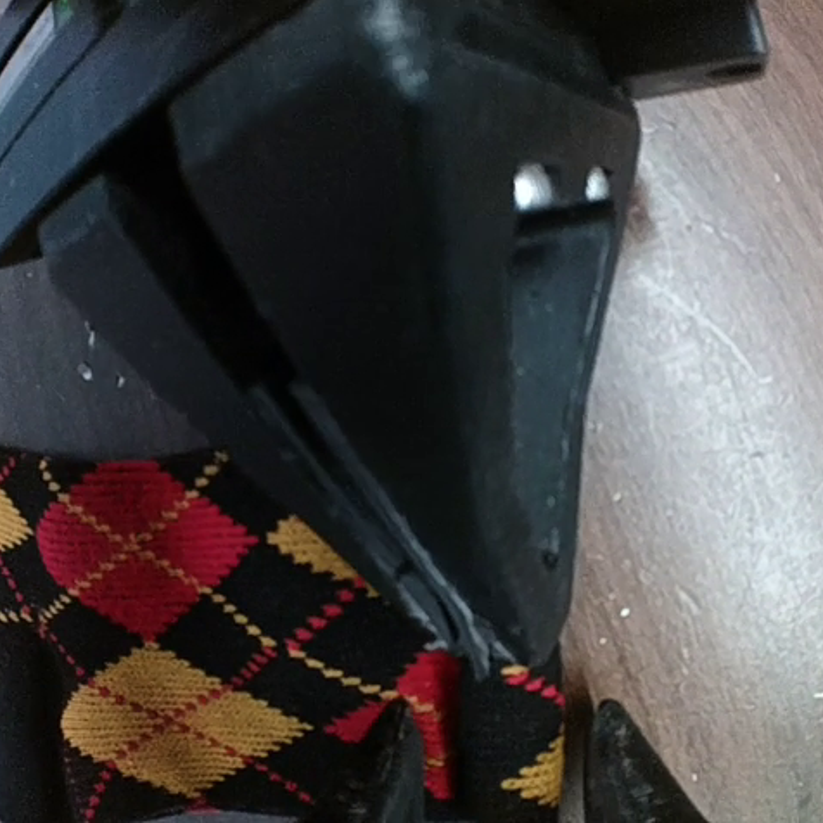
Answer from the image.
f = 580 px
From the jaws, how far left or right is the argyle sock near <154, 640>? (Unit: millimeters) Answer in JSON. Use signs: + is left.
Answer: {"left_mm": 66}
